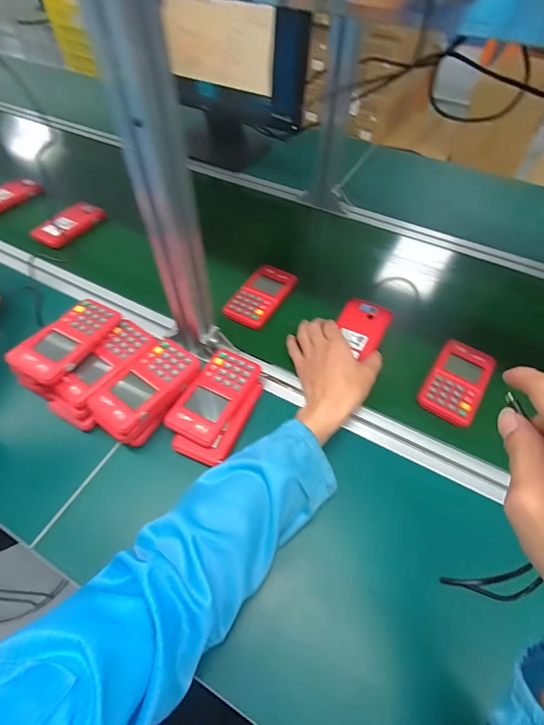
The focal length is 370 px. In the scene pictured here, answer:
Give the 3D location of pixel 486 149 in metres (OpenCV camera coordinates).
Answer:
(0.809, -0.804, 1.394)

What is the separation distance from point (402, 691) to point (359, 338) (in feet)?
1.277

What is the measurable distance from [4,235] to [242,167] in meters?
0.557

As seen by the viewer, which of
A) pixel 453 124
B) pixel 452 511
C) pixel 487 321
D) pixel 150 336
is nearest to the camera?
pixel 452 511

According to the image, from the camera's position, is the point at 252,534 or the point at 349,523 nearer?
the point at 252,534

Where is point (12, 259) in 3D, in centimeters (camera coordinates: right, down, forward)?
(-41.4, -16.4, 58.9)

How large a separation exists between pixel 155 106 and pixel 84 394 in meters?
0.318

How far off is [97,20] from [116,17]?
0.045 feet

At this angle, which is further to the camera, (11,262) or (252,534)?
(11,262)

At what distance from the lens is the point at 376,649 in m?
0.377

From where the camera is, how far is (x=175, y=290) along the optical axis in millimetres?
436

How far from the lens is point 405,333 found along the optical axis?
116.0 cm

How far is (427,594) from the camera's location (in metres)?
0.385

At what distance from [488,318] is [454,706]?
34.22 inches

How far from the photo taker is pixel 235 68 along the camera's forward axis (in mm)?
707

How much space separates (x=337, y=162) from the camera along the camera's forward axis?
26.75 inches

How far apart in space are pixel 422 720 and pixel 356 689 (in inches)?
2.37

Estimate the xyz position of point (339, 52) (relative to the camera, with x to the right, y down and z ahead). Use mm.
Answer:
(101, -463, 551)

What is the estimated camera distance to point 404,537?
1.353ft

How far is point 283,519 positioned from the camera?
0.384m

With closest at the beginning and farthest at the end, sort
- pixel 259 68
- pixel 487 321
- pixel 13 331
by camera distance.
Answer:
pixel 13 331
pixel 259 68
pixel 487 321

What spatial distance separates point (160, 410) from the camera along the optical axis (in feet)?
1.479

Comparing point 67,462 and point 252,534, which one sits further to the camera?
point 67,462
